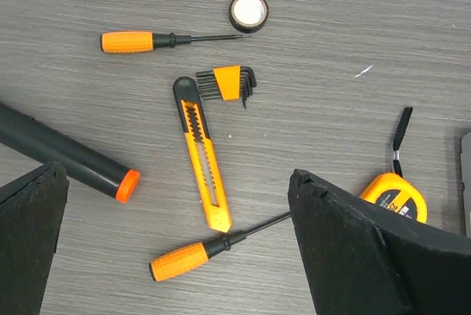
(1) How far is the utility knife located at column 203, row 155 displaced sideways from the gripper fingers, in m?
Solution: Right 0.022 meters
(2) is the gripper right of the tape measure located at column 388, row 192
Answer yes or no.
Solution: No
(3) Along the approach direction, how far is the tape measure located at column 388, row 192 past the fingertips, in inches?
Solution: 3.9 inches
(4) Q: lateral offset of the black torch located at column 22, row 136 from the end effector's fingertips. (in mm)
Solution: Left 153 millimeters
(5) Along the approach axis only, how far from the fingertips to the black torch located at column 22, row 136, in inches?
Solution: 5.7 inches
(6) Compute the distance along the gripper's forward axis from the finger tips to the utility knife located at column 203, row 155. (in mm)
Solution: 139 millimeters
